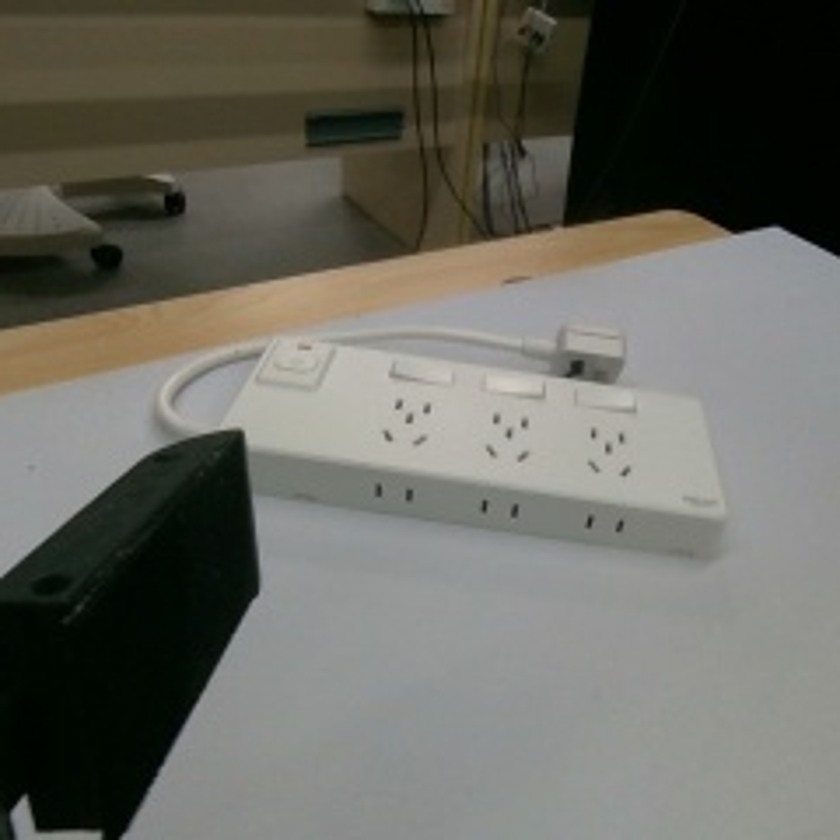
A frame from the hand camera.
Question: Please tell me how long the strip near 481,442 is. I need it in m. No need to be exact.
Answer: 0.21 meters

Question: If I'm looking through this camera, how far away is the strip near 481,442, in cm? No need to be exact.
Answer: 33 centimeters

